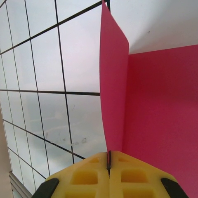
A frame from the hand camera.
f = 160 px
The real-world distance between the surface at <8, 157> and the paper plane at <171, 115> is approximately 659 millimetres.
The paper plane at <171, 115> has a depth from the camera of 138 millimetres.
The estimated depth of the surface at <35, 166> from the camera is 411 millimetres.
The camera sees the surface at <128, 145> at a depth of 173 millimetres.
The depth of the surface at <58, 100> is 274 millimetres.
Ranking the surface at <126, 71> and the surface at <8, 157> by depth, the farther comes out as the surface at <8, 157>.
